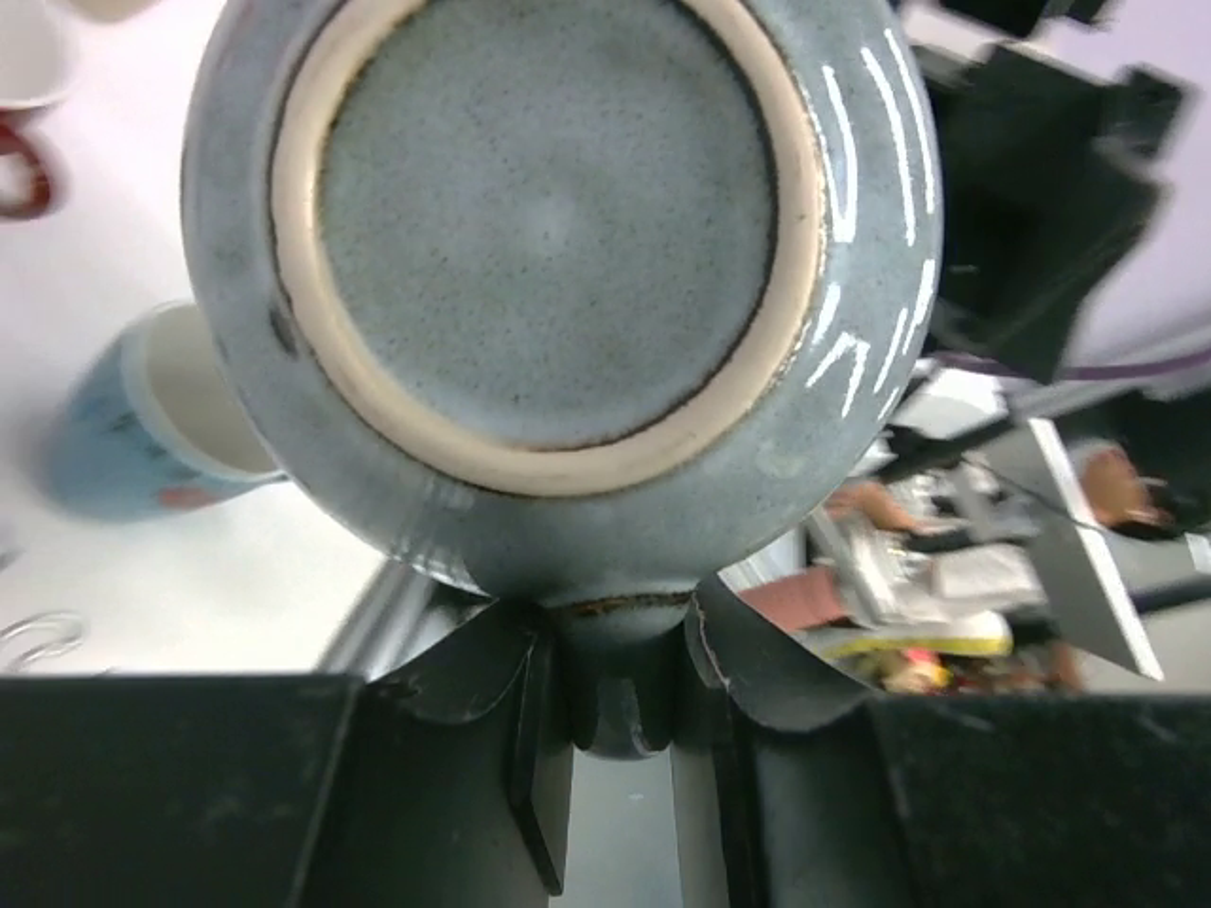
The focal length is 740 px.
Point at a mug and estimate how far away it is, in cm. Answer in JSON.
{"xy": [564, 282], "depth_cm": 7.2}
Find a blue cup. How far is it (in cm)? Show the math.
Position in the image: (154, 439)
Edges: (101, 356), (181, 511)
Size in pixels = √((181 - 101)² + (511 - 356)²) = 174 px
Physical size ≈ 7.0 cm
Depth = focal length · physical size / size in pixels = 740 · 7.0 / 174 = 29.8 cm
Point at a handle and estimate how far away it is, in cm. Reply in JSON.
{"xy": [35, 203], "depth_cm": 31.0}
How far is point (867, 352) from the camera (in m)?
0.077
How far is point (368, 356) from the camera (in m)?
0.073
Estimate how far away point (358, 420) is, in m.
0.075
